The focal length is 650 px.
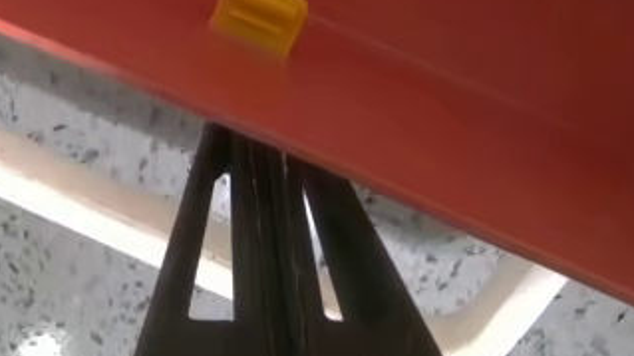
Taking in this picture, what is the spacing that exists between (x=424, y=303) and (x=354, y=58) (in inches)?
3.04

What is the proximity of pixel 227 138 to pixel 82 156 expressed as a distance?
7.3 centimetres

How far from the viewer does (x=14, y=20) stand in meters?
0.089

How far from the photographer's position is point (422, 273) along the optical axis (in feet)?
0.591

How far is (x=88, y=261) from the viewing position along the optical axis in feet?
0.607

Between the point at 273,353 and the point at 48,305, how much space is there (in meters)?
0.142

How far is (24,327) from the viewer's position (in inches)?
7.81

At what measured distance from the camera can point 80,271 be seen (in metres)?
0.187

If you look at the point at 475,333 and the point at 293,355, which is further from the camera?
the point at 475,333

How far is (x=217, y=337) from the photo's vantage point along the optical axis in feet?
0.256

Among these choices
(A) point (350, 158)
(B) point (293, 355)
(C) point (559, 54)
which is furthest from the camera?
(C) point (559, 54)

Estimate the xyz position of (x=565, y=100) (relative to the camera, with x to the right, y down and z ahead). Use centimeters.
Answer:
(5.5, -1.8, 15.5)

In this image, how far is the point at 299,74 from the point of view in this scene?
0.118 meters

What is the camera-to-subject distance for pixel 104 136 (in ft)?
0.547

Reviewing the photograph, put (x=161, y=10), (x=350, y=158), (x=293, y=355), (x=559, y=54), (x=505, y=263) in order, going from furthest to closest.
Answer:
1. (x=505, y=263)
2. (x=559, y=54)
3. (x=161, y=10)
4. (x=350, y=158)
5. (x=293, y=355)

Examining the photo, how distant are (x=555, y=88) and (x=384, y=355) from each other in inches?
3.79

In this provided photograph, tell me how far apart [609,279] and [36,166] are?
13.3 centimetres

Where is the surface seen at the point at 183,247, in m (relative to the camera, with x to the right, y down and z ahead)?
(-0.019, 0.010, 0.091)

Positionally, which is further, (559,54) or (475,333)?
(475,333)

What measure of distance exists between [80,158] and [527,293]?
0.389ft

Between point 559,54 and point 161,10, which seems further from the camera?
point 559,54

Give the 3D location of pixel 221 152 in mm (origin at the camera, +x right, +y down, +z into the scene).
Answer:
(-17, -5, 113)

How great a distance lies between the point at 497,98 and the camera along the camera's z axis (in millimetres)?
155
